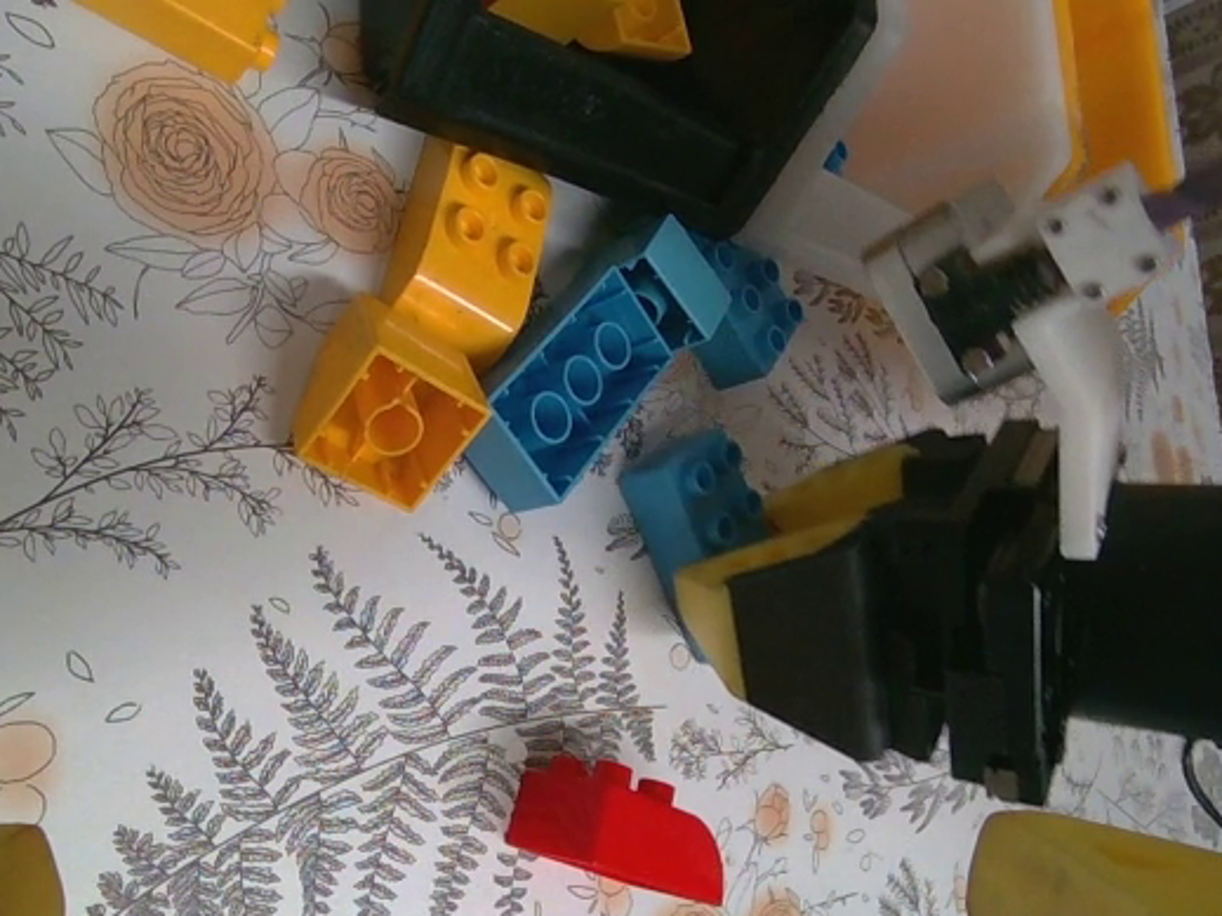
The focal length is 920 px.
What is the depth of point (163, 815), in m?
0.180
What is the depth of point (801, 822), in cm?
30.4
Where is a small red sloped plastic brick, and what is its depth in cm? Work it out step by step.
Location: (618, 825)
Edges: (519, 790), (721, 857)
Apparent size = √((721 - 519)² + (857 - 790)²) = 213 px
Physical size ≈ 5.3 cm
Distance = focal length · physical size / apparent size = 920 · 5.3 / 213 = 22.9 cm
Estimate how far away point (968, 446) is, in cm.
24.5
